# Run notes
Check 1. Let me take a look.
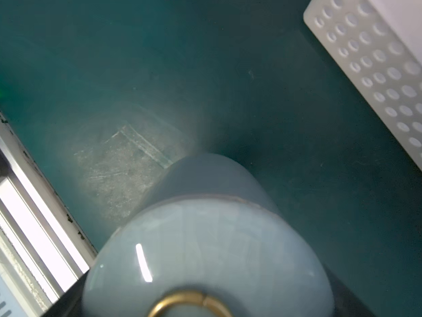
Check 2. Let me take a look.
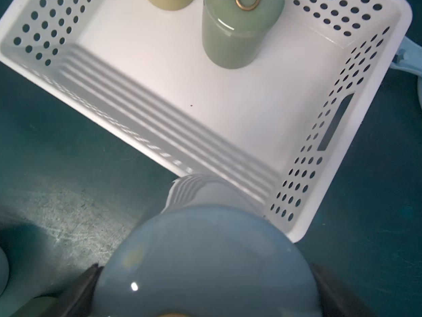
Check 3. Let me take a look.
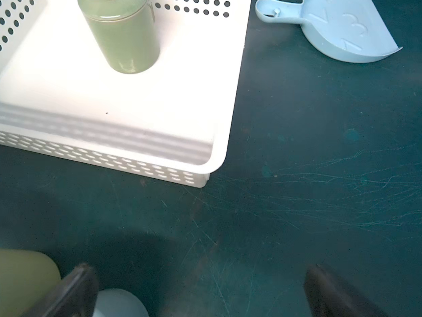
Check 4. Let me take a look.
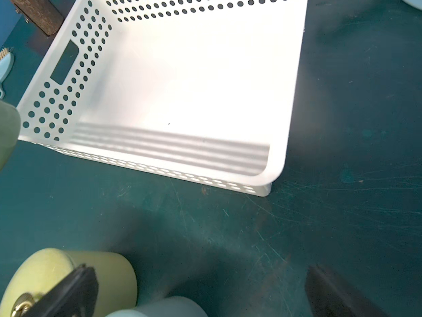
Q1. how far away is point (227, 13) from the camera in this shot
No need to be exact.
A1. 0.34 m

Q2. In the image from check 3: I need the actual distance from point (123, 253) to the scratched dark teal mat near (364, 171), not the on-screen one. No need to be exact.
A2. 0.29 m

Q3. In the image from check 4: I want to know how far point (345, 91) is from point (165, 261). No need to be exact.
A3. 0.26 m

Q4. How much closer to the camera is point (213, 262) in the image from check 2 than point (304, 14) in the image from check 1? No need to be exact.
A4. 0.13 m

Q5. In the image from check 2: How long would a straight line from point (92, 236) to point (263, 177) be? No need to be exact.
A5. 0.23 m

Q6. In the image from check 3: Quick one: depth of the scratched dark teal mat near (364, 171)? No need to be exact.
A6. 0.28 m

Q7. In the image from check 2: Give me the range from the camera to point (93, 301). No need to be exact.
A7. 0.07 m

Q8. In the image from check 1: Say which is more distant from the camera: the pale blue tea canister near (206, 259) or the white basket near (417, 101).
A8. the white basket

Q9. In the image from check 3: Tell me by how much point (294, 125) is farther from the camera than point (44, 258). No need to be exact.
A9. 0.09 m

